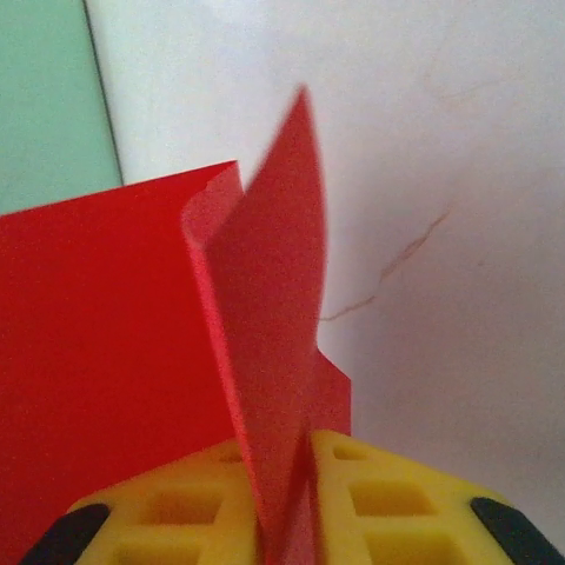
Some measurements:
how about the mint-green case seen at 11,106, up or down from the gripper's centerline in the gripper cam? Up
left or right for the mint-green case seen at 11,106 Left
Report the distance the mint-green case seen at 11,106 lies ahead of the fingertips along the gripper's heading. Report lengths in inches. About 7.5 inches
